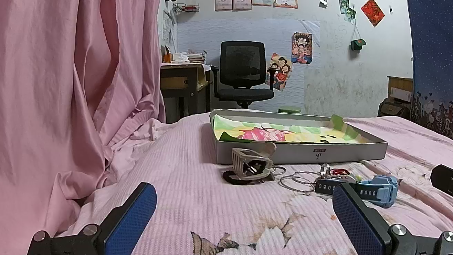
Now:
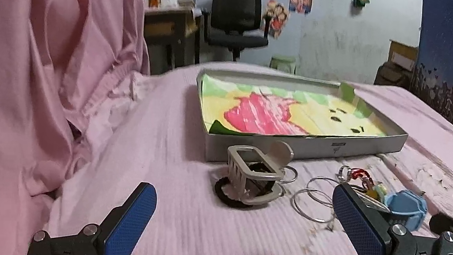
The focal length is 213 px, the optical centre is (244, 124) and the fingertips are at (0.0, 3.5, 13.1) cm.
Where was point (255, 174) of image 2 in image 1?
[250, 156]
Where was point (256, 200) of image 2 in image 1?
[251, 177]
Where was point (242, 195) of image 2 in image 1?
[241, 176]
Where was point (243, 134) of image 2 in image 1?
[243, 142]
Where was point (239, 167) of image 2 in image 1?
[239, 155]
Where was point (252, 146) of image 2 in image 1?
[249, 149]
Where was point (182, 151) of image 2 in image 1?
[199, 158]
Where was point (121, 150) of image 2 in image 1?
[151, 159]
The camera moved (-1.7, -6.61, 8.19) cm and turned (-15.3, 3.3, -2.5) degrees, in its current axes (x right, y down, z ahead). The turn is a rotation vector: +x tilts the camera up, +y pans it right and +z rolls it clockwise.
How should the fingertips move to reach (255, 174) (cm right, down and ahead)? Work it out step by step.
In image 1: (250, 156)
Lens distortion: small
Corrected for the turn = (250, 156) rotated by (15.3, -3.3, 2.5) degrees = (238, 99)
Shift in y = 99 − 174 = -75 px
Pixels from centre = 99 − 124 = -25 px
Depth = (focal length × move down − pixels from centre × move ahead) ÷ shift = (213 × (-6.61) − (-25) × 8.19) ÷ (-75) = (-1407.93 − (-204.75)) ÷ (-75) = -1203.18 ÷ (-75) = 16.0 cm
Right of the camera = (x − centre x) × depth ÷ focal length = (255 − 244) × 16.0 ÷ 213 = 0.8 cm
Down from the camera = (y − centre y) × depth ÷ focal length = (174 − 124) × 16.0 ÷ 213 = 3.8 cm
Offset = (right, down, depth) − fingertips = (0.8, 3.8, 16.0) − (0.0, 3.5, 13.1) = (0.8, 0.3, 2.9) cm
Between the fingers? no
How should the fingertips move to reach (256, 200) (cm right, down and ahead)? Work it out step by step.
In image 1: (251, 177)
Lens distortion: small
Corrected for the turn = (251, 177) rotated by (15.3, -3.3, 2.5) degrees = (238, 119)
Shift in y = 119 − 200 = -81 px
Pixels from centre = 119 − 124 = -5 px
Depth = (focal length × move down − pixels from centre × move ahead) ÷ shift = (213 × (-6.61) − (-5) × 8.19) ÷ (-81) = (-1407.93 − (-40.95)) ÷ (-81) = -1366.98 ÷ (-81) = 16.9 cm
Right of the camera ≈ 1.0 cm
Down from the camera ≈ 6.3 cm
Offset = (right, down, depth) − fingertips = (1.0, 6.3, 16.9) − (0.0, 3.5, 13.1) = (1.0, 2.8, 3.8) cm
Between the fingers? no
